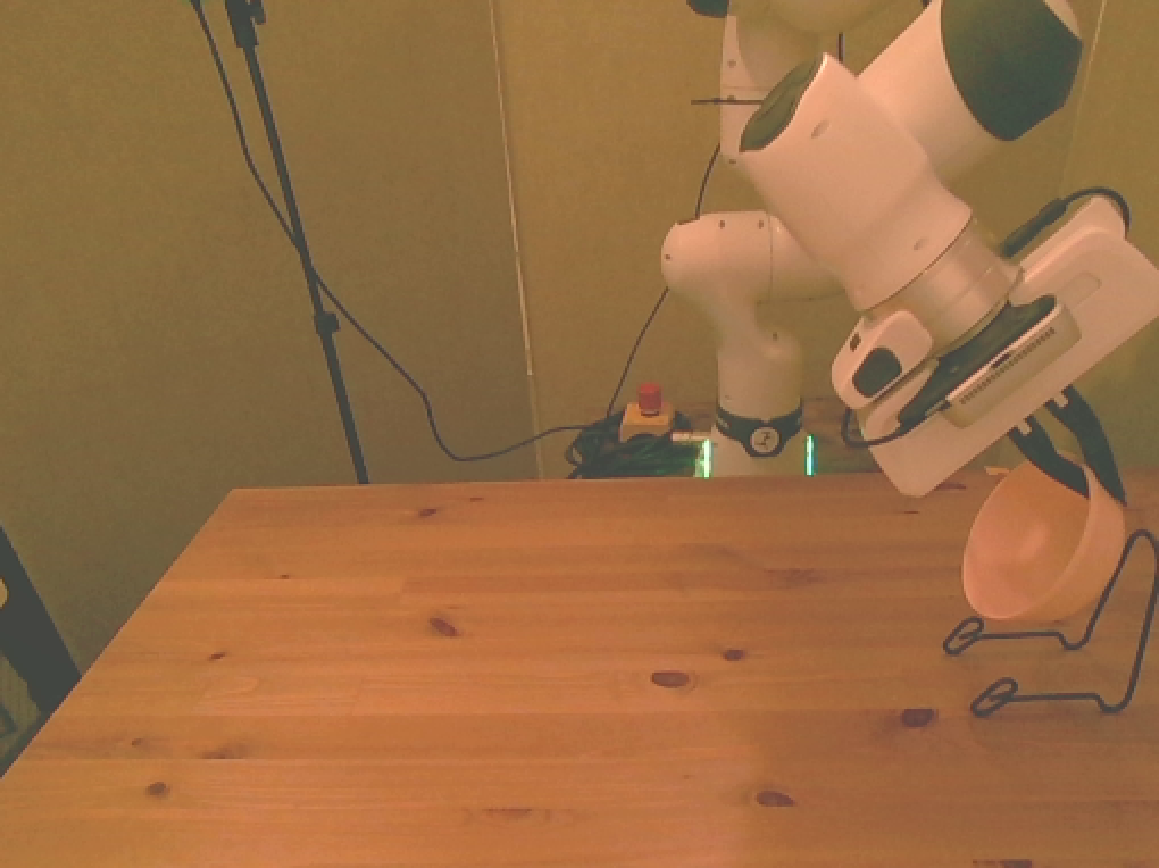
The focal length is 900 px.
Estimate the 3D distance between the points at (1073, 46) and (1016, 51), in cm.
3.9
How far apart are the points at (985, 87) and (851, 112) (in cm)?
9.0
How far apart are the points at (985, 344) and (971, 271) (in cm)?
4.8
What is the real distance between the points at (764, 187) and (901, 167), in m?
0.078
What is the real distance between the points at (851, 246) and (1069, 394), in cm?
17.6
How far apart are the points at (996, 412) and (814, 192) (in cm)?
18.6
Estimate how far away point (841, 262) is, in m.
0.543
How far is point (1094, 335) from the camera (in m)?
0.552
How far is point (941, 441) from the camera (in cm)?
59.2
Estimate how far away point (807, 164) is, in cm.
51.0
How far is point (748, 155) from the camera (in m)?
0.537
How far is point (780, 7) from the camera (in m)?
0.722
